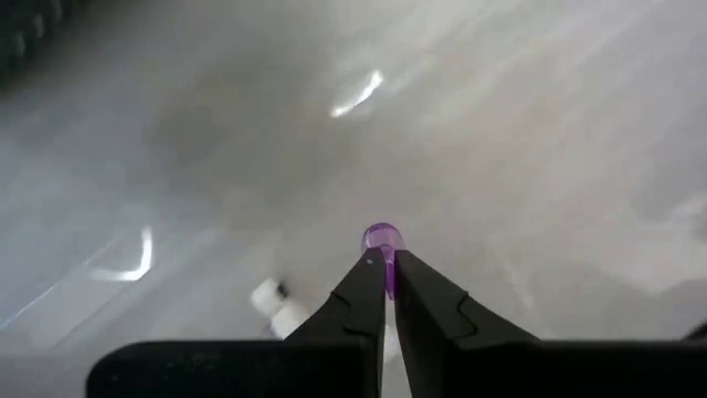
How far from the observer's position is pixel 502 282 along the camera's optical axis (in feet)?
0.558

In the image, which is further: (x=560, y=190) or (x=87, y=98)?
(x=560, y=190)

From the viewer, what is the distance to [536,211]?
0.531ft

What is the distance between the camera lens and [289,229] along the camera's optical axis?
0.144 meters

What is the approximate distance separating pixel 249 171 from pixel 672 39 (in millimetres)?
182

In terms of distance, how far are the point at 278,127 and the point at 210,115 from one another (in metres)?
0.024

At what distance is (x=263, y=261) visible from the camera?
14.6 centimetres

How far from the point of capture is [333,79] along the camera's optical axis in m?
0.130

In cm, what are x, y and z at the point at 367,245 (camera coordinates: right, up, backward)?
(0.4, -1.8, -14.8)

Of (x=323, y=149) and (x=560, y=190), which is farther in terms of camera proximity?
(x=560, y=190)

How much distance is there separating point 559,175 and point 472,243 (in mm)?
49

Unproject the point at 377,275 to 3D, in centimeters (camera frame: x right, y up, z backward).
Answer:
(0.5, -1.7, -8.6)

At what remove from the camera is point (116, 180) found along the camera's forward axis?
12.7cm

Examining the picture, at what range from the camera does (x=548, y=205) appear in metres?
0.162

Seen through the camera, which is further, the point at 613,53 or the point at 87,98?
the point at 613,53

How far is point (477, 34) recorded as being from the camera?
0.440ft

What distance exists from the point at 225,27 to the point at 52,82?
0.058 m
